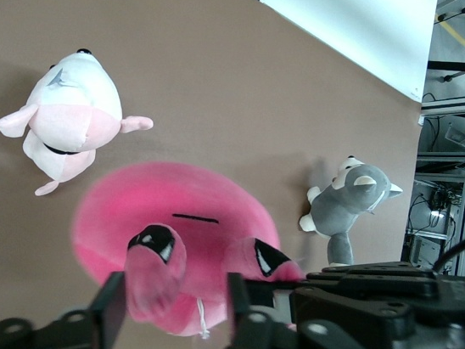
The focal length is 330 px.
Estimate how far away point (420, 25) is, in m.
1.022
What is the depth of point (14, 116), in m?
0.320
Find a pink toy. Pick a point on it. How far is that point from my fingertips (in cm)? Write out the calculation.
Where the fingertips would meet: at (175, 302), depth ~ 16.4 cm
Pink toy: at (154, 233), depth ~ 20.2 cm
Ahead = object depth - fingertip depth = 20.2 - 16.4 = 3.8 cm
Right of the fingertips ~ -1.5 cm
Down from the fingertips ~ -2.8 cm
Total distance = sqrt(ahead**2 + right**2 + down**2) = sqrt(3.8**2 + (-1.5)**2 + (-2.8)**2) = 5.0 cm
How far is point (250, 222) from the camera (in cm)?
25.1
